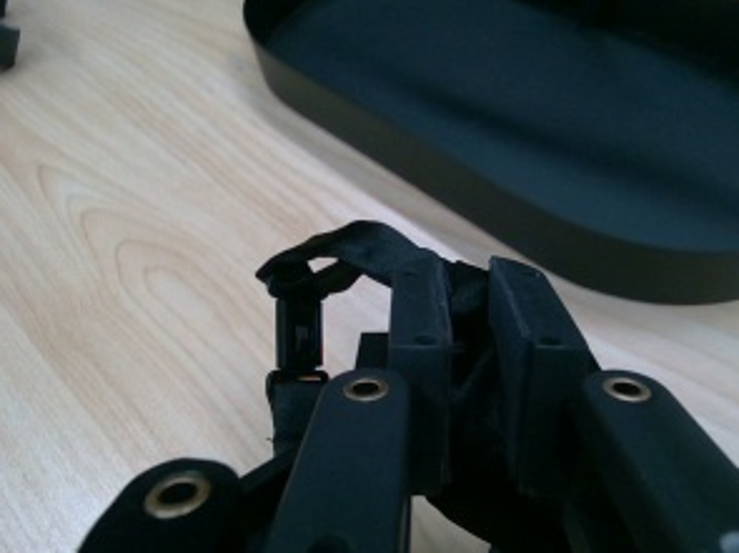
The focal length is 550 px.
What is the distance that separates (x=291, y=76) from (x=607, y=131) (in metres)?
0.139

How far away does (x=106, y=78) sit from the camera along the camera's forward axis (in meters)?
0.311

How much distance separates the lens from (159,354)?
0.196 metres

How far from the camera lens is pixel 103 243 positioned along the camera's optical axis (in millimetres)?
233

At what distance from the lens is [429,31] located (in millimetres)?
292

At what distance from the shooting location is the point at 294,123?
26.2 cm

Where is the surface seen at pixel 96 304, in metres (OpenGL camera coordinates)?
(-0.102, -0.010, -0.214)

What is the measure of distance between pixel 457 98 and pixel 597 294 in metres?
0.120

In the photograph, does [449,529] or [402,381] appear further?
[449,529]

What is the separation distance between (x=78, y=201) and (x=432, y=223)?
15.7cm

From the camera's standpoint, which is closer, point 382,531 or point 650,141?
point 382,531

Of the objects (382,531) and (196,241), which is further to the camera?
(196,241)

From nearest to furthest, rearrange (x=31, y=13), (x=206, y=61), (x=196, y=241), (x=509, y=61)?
(x=196, y=241) → (x=509, y=61) → (x=206, y=61) → (x=31, y=13)

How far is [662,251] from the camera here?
0.154 metres

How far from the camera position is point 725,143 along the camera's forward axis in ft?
0.696

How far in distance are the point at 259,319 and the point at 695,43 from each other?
234 mm

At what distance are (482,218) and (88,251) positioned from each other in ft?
0.521

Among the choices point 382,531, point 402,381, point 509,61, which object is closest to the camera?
point 382,531

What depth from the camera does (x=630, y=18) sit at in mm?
261

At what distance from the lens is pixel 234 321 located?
199 mm

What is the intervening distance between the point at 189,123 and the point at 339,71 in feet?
0.258

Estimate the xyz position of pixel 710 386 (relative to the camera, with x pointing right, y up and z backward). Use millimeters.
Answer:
(104, -34, -157)

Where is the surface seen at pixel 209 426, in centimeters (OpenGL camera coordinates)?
(-5.0, -4.8, -17.7)
